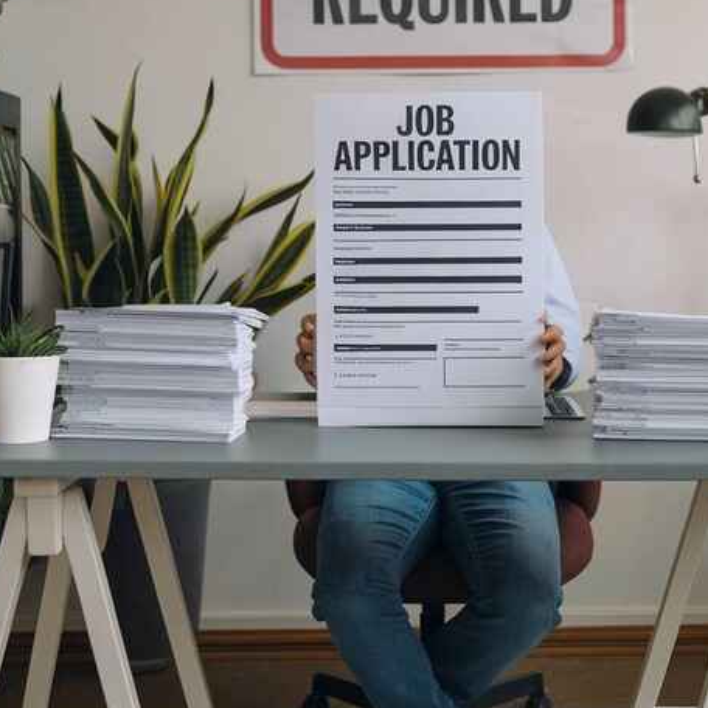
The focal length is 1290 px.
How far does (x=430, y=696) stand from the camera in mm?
1985

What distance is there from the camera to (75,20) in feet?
10.4

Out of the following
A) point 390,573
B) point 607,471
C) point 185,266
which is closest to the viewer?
point 607,471

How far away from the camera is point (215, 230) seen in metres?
3.03

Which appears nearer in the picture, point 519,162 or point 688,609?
point 519,162

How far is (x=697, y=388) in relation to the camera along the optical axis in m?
1.72

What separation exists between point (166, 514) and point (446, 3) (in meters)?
1.38

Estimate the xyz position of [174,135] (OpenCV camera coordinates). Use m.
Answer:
(-0.44, -0.54, 3.18)

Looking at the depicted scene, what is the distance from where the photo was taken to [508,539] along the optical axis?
6.68 ft

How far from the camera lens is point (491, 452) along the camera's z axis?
165 cm

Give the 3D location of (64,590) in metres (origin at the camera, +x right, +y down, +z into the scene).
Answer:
(-0.45, 0.37, 2.08)

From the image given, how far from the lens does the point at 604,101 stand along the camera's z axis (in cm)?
311

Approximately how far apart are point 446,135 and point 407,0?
1.41 m

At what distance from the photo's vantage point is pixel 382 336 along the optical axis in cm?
182

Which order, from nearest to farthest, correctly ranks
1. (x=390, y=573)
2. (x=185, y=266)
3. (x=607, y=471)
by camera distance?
(x=607, y=471) → (x=390, y=573) → (x=185, y=266)

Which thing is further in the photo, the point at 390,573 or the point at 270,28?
the point at 270,28

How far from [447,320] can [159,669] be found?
1.60 m

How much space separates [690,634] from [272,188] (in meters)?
1.51

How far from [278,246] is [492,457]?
4.73ft

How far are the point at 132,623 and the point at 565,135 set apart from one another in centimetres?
154

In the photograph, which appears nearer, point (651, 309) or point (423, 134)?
point (423, 134)

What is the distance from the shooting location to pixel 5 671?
3.15m

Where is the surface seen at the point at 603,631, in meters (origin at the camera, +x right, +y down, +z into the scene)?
(0.62, 0.69, 3.22)
